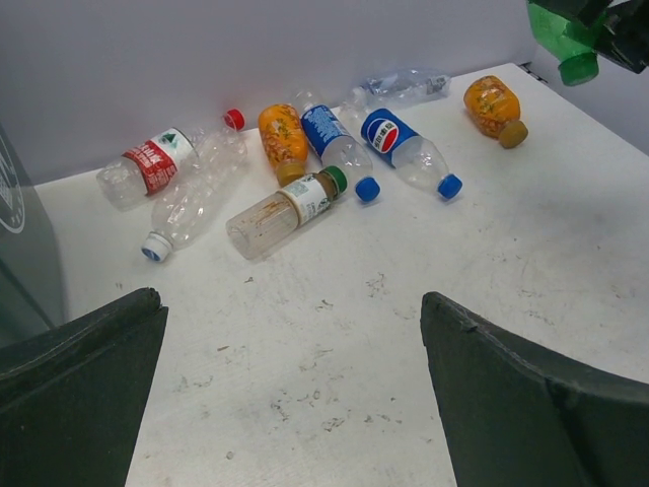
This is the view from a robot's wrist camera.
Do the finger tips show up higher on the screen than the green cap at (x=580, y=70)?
No.

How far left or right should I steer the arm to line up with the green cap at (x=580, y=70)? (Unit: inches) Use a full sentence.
In the left-right direction, the green cap at (x=580, y=70) is displaced from the claw by 10.1 inches to the right.

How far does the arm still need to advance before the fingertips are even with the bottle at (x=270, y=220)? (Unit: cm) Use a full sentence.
Counting only the direction the gripper points, the bottle at (x=270, y=220) is ahead of the jaw tips by 27.9 centimeters.

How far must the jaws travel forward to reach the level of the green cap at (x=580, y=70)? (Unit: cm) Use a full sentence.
The approach depth from the fingertips to the green cap at (x=580, y=70) is about 30.4 centimeters.

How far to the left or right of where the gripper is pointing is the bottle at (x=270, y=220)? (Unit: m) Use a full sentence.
The arm's lateral step to align the jaws with the bottle at (x=270, y=220) is 0.040 meters to the left.

